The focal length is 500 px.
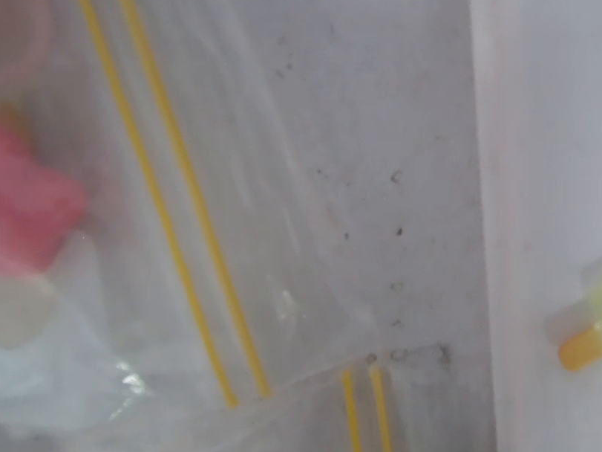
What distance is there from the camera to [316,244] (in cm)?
9.1

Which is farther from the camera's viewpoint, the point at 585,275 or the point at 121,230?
the point at 121,230

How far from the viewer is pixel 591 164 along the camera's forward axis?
72 millimetres

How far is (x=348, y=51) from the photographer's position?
0.083 metres

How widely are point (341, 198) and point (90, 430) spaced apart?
6.6 centimetres

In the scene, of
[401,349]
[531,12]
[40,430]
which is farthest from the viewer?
[40,430]

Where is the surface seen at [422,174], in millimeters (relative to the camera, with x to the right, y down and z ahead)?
(21, -8, 83)

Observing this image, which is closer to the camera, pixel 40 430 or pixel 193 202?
pixel 193 202

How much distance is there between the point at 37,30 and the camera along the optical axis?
8.8 centimetres

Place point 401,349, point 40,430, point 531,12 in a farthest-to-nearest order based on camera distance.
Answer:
1. point 40,430
2. point 401,349
3. point 531,12

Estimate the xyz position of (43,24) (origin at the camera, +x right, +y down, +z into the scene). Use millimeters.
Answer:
(-36, -28, 88)

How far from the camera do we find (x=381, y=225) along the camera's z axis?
8.7cm

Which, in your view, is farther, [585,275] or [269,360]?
[269,360]

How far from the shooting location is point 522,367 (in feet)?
0.269

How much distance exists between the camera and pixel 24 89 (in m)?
0.091

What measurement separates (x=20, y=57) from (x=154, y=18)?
0.020 meters

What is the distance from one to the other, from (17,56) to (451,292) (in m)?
0.076

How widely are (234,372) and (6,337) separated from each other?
4.0 cm

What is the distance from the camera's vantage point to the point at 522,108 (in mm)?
73

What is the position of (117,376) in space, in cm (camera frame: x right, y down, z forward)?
(-3.2, 2.6, 10.5)

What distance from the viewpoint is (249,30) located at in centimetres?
8.6

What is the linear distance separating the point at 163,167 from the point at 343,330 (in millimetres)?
40

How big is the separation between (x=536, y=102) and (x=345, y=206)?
36mm
